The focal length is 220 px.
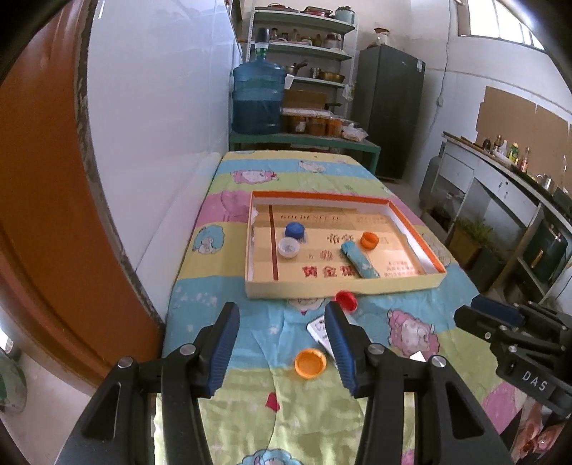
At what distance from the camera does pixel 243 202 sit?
0.43m

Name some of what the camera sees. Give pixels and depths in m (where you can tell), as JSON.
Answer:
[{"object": "blue water jug", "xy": [258, 97]}, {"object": "blue cap", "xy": [295, 231], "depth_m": 0.335}, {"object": "white packet", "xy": [318, 329], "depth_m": 0.222}, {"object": "counter", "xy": [501, 179]}, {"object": "white cap", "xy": [289, 248], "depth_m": 0.321}, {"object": "white wall", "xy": [161, 125], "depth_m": 0.205}]

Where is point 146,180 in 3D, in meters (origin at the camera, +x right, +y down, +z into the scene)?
(-0.143, -0.073, 0.189)

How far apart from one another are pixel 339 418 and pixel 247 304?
16.2 cm

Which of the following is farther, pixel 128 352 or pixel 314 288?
pixel 314 288

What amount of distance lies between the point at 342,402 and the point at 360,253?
0.21 metres

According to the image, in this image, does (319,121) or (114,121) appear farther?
(319,121)

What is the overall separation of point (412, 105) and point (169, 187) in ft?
7.84

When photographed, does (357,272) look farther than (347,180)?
No

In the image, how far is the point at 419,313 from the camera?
250mm

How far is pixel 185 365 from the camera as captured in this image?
0.213 feet

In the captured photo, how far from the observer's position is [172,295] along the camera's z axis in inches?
9.72

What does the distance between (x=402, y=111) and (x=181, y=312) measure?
239.6 centimetres

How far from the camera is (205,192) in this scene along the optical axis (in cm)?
45.4

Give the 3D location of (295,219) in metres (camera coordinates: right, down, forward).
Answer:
(0.022, -0.054, 0.391)

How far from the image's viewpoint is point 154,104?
0.574ft

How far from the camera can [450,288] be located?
0.29 meters

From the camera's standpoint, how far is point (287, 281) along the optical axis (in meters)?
0.24
